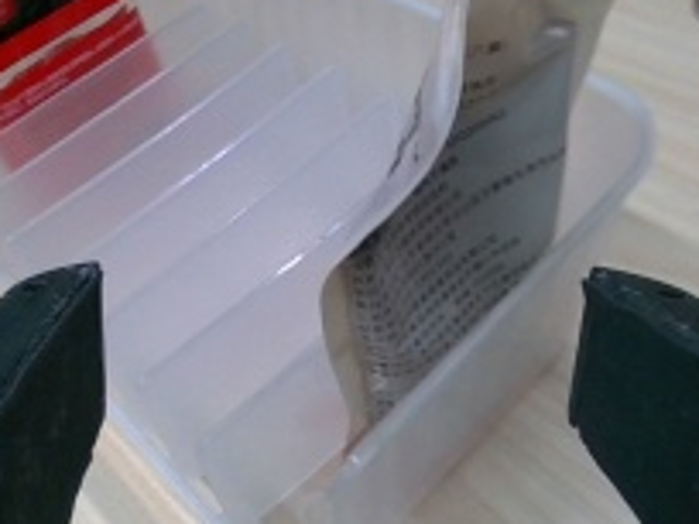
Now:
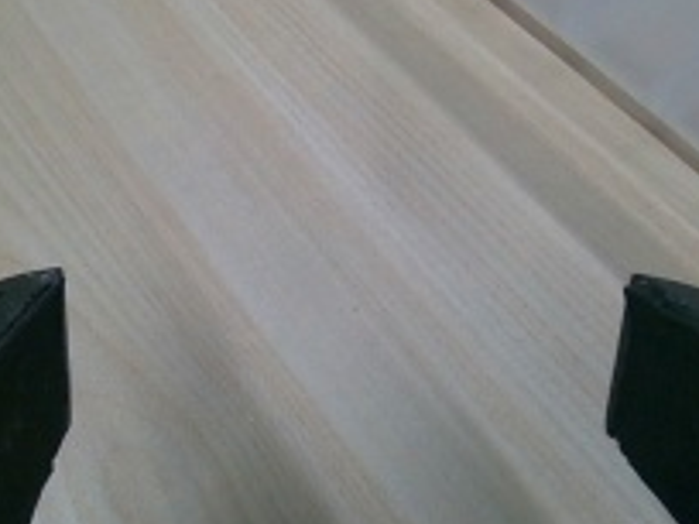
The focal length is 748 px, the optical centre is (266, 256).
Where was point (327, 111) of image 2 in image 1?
out of view
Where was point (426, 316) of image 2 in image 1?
out of view
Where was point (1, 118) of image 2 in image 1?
out of view
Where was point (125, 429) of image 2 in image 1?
out of view
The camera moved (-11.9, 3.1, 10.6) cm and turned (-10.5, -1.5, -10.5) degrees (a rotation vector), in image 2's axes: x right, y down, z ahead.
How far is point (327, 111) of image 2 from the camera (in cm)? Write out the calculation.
In image 1: out of view, so can't triangulate
Depth by eye ≈ 16.8 cm
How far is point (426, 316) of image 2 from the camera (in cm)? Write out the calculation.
In image 1: out of view, so can't triangulate
Depth by eye ≈ 14.1 cm
